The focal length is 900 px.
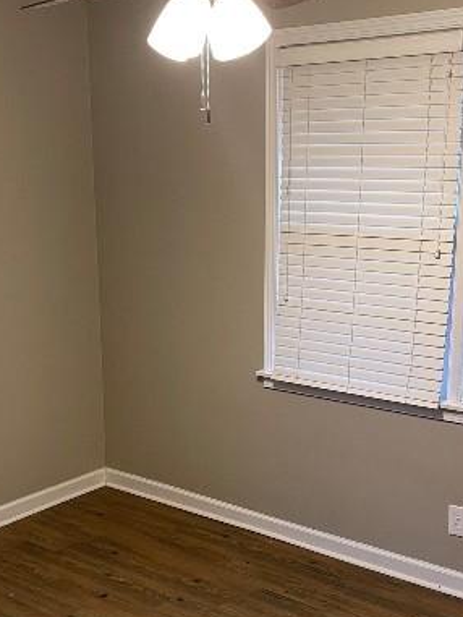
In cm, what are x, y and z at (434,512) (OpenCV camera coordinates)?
(81, 82, 360)

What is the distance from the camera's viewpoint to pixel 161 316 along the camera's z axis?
4.33 metres

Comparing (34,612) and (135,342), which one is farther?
(135,342)

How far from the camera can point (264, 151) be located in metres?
3.85

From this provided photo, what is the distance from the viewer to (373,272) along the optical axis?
3.62m

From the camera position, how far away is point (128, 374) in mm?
4533

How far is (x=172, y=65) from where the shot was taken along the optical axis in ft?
13.5

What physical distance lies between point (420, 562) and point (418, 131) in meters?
1.69

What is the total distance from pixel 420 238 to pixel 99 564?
75.3 inches

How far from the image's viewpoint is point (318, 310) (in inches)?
150

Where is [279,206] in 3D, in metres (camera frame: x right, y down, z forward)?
(0.19, -0.42, 3.85)

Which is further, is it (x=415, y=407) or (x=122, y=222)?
(x=122, y=222)

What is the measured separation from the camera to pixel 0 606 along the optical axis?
346cm

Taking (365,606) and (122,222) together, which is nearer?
(365,606)

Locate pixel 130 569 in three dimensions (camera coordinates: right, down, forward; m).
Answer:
(-0.44, 1.13, 3.81)

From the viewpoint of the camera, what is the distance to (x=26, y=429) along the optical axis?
4.30 metres

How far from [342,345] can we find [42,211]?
5.13 ft

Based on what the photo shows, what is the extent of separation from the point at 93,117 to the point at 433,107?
1.74 m

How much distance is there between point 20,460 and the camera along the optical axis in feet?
14.1

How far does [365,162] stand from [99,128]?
145cm

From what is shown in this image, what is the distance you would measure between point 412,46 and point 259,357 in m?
1.39
